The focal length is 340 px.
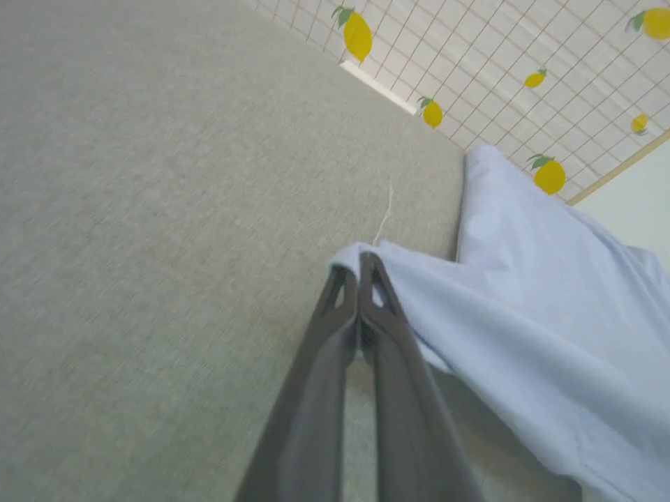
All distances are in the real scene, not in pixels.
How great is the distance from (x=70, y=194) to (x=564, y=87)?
0.82 meters

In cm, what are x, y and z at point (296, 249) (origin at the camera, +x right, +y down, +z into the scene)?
(-2.3, -0.1, 20.7)

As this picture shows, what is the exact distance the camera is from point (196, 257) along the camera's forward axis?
183 mm

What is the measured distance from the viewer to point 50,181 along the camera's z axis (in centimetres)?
17.4

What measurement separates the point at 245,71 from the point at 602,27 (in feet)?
2.20

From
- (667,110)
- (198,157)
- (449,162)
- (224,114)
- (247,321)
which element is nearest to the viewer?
(247,321)

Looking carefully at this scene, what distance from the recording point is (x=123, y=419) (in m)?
0.14

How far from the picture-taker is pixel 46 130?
18.7cm

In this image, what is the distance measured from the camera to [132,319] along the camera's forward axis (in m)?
0.16

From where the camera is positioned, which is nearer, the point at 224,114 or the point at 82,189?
the point at 82,189

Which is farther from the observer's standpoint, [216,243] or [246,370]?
[216,243]

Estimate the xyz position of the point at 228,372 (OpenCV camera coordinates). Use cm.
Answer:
(-4.9, 5.6, 16.3)

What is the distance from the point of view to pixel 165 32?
0.27 meters

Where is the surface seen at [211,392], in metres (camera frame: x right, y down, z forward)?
(-0.055, 0.063, 0.157)

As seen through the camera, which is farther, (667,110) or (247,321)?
(667,110)

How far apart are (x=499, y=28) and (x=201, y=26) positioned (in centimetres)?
59.9

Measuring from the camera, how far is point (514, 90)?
2.276ft

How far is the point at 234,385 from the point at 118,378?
0.05 meters

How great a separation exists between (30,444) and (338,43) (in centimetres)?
85.3

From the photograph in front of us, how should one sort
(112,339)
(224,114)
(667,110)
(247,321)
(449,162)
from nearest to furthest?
(112,339), (247,321), (224,114), (449,162), (667,110)

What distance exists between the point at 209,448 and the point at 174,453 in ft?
0.04

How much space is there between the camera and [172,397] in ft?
0.49

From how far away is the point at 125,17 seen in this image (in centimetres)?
26.1
